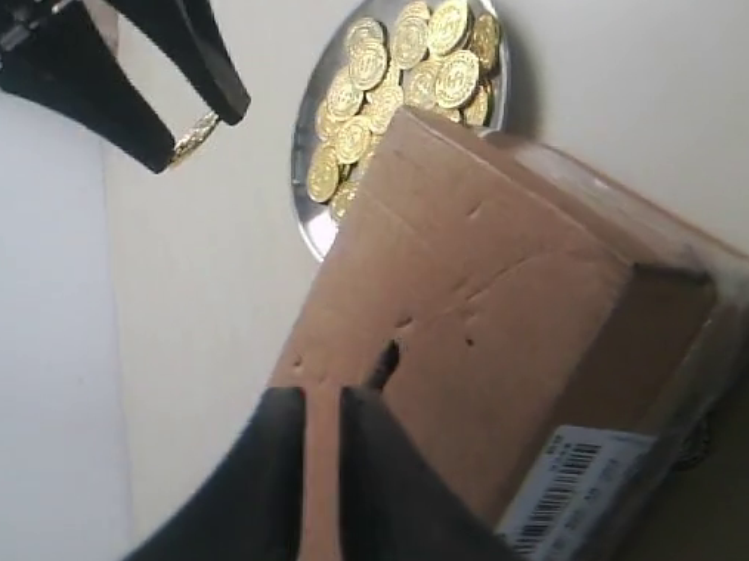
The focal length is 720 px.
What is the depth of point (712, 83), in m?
0.308
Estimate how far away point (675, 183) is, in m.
0.314
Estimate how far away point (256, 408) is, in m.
0.105
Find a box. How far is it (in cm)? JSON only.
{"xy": [551, 313], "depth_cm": 23.1}
